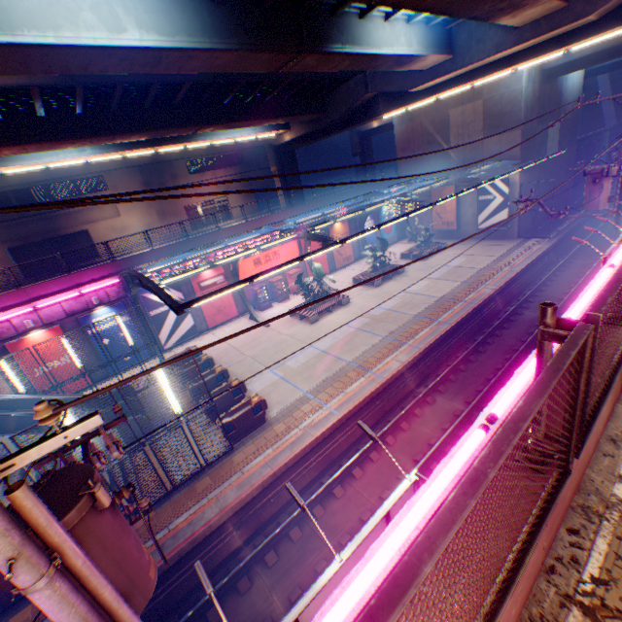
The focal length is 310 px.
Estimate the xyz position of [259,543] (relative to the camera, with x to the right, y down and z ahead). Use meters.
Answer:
(-1.71, 7.65, 10.23)

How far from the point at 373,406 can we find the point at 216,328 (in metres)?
15.1

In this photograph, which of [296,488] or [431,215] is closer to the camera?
[296,488]

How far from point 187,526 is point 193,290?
16.4 meters

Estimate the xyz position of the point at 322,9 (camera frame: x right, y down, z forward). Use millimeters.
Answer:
(454, -12250, 12625)

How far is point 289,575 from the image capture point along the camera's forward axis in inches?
368

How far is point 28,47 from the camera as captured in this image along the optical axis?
796cm

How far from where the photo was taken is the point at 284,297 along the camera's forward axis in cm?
2723

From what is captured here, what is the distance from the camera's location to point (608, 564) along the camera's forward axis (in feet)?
8.27

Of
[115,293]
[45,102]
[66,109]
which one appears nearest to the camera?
[45,102]

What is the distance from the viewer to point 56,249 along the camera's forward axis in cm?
3538

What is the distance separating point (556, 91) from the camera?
28.5 meters

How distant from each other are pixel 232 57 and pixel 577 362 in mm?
14276

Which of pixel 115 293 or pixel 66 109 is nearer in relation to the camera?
pixel 66 109

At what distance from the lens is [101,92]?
16.0 m

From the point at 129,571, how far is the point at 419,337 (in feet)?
53.3

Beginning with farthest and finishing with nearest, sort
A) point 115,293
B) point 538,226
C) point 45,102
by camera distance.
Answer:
1. point 538,226
2. point 115,293
3. point 45,102

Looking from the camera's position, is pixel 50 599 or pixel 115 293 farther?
pixel 115 293

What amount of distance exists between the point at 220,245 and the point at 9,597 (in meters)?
14.7

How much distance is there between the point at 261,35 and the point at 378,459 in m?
16.6

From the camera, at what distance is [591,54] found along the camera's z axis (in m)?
23.6

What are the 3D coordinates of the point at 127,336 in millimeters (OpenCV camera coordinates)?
(-10281, 1445, 17453)

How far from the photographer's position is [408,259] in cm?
3022
